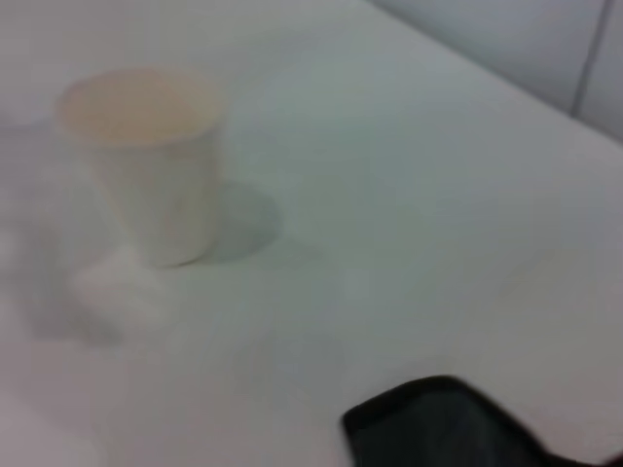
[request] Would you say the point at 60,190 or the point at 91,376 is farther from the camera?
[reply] the point at 60,190
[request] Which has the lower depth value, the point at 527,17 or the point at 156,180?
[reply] the point at 156,180
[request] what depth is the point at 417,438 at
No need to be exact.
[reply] approx. 24 centimetres
